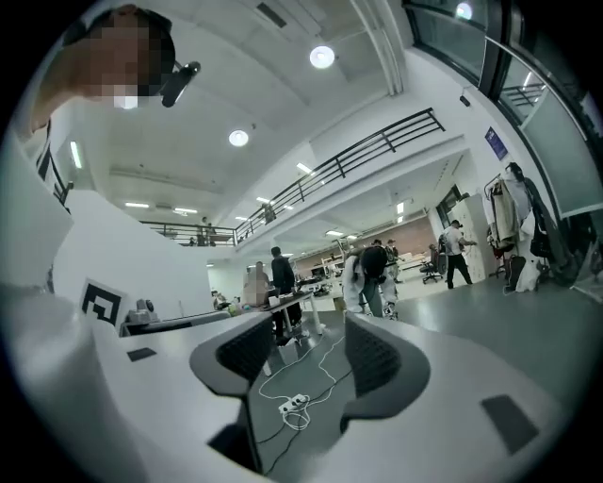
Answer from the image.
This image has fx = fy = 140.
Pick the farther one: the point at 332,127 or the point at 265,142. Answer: the point at 265,142
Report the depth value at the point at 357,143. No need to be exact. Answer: 290 centimetres
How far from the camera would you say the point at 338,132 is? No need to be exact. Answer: 328 centimetres
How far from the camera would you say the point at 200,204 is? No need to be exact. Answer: 586 centimetres
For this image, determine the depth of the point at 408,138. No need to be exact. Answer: 226 centimetres
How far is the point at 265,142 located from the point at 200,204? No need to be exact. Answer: 438 centimetres
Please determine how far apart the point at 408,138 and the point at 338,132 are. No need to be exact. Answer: 184 centimetres
